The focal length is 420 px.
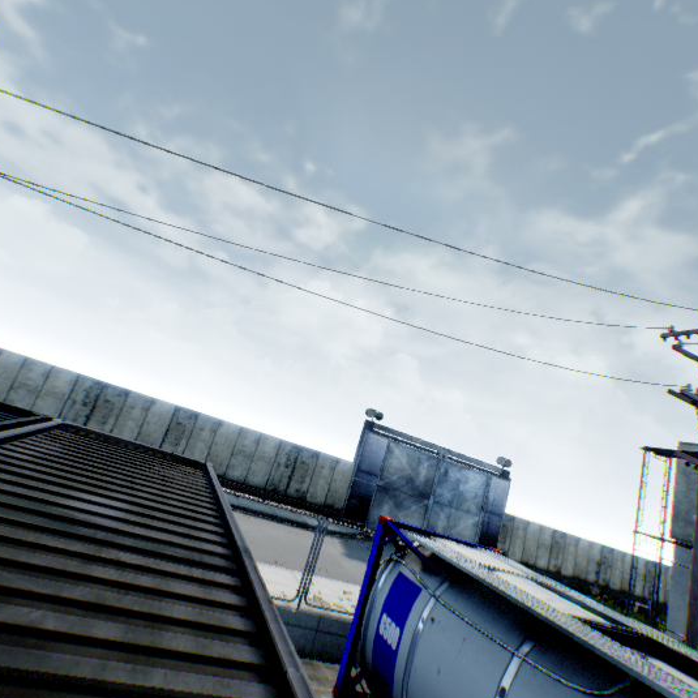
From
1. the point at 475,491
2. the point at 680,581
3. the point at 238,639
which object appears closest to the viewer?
the point at 238,639

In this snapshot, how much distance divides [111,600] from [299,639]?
1015 cm

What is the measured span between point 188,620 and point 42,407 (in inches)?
896

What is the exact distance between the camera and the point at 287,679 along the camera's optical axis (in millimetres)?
1873

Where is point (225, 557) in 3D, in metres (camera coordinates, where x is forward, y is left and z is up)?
(3.43, 1.01, -1.68)

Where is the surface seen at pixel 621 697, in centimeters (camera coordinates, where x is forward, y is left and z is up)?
(417, -256, -326)

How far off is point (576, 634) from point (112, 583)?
14.6 ft

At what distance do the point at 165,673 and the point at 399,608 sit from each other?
607cm

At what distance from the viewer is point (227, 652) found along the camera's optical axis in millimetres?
2076

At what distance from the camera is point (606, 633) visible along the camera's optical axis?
5.41m

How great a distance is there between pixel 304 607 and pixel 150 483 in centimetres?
781

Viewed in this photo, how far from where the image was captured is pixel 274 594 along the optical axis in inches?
436

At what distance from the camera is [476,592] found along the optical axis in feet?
20.2

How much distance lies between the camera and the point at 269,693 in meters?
1.89

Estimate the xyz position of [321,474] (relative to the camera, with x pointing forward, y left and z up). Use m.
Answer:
(25.00, 1.67, -7.34)

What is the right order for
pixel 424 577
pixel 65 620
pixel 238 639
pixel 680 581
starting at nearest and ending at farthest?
pixel 65 620, pixel 238 639, pixel 424 577, pixel 680 581

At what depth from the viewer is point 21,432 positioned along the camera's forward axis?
190 inches

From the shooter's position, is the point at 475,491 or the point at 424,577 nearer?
the point at 424,577

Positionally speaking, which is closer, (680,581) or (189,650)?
(189,650)

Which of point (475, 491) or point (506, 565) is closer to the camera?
point (506, 565)

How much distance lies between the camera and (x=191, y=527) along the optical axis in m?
3.90

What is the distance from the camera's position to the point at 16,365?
19.8 meters

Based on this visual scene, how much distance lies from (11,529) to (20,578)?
0.67 metres
